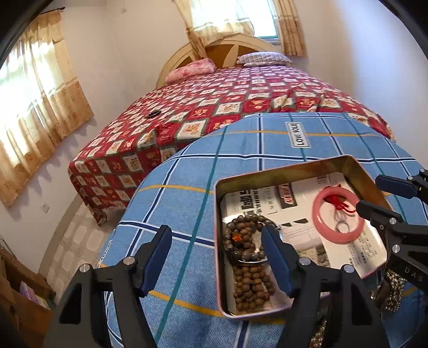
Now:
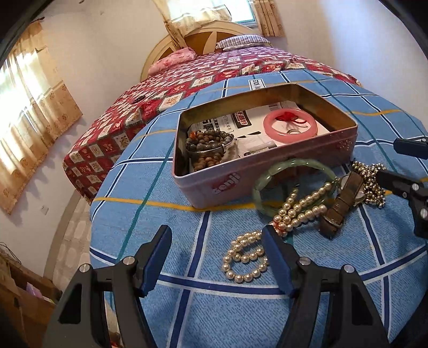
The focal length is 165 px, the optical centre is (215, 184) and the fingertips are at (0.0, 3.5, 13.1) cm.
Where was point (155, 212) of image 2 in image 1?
[187, 317]
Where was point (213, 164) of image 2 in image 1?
[261, 284]
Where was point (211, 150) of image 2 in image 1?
[260, 262]
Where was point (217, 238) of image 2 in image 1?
out of view
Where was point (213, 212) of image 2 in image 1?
[252, 323]
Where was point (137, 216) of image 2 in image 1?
[166, 317]
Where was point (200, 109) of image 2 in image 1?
[240, 178]
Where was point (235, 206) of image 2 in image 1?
[274, 321]
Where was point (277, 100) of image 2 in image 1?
[327, 170]
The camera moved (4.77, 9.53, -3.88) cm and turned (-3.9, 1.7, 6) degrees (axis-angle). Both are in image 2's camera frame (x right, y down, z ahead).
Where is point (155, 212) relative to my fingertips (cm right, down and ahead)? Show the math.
Same point in image 1: (187, 317)
Lens distortion: too large to triangulate
Depth ~ 17.1 cm
Right of the camera ~ -6.6 cm
Down from the camera ~ 3.1 cm
From the fingertips = (right, down, depth) - fingertips = (-6.6, 3.1, 17.1) - (0.0, 3.5, 13.1) = (-6.6, -0.4, 4.0) cm
If I closed now, would that point be between the fingertips? no
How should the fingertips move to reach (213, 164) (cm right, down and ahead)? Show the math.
Same point in image 1: (261, 284)
Lens distortion: too large to triangulate
Depth ~ 17.7 cm
Right of the camera = (x - centre x) * depth / focal length = (213 - 215) * 17.7 / 165 = -0.2 cm
Down from the camera = (y - centre y) * depth / focal length = (164 - 184) * 17.7 / 165 = -2.1 cm
From the fingertips = (right, down, depth) - fingertips = (-0.2, -2.1, 17.7) - (0.0, 3.5, 13.1) = (-0.2, -5.6, 4.6) cm
If I closed now, would that point be between the fingertips? no
